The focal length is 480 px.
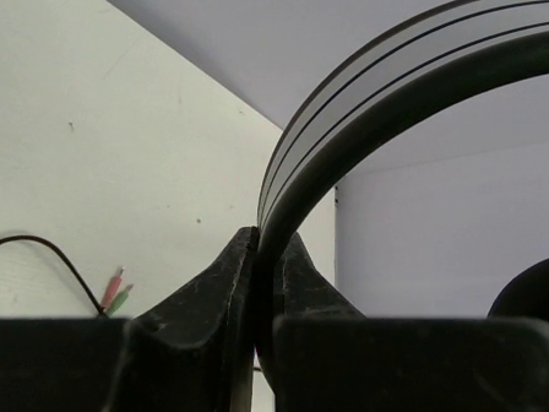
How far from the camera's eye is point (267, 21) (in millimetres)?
598

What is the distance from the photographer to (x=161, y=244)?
580 mm

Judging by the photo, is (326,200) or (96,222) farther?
(326,200)

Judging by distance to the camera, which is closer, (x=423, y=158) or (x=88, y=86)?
(x=88, y=86)

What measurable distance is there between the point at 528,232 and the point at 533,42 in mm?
855

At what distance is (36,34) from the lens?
477 millimetres

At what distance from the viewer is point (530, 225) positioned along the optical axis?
2.753 ft

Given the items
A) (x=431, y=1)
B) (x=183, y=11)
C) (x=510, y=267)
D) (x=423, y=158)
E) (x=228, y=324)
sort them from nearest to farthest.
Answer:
(x=228, y=324) → (x=431, y=1) → (x=183, y=11) → (x=510, y=267) → (x=423, y=158)

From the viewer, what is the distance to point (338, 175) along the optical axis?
100mm

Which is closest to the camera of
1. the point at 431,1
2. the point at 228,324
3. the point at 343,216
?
the point at 228,324

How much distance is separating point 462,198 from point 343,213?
252 millimetres

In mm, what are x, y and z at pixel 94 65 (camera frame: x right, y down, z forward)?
(-200, -156, 533)

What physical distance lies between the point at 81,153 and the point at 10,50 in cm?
11.7

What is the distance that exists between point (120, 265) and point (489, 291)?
0.641m

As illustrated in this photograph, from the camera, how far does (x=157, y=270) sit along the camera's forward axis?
57.1cm

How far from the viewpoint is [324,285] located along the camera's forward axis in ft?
0.320

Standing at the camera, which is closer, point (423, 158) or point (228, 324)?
point (228, 324)

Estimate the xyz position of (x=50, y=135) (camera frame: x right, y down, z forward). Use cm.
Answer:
(-22.1, -7.0, 47.8)

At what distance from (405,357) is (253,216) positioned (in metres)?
0.712

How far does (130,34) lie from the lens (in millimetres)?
583

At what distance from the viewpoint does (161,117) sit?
1.991ft

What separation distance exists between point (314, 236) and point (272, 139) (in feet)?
0.665

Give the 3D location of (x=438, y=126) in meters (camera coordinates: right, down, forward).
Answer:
(0.290, -0.140, 0.840)
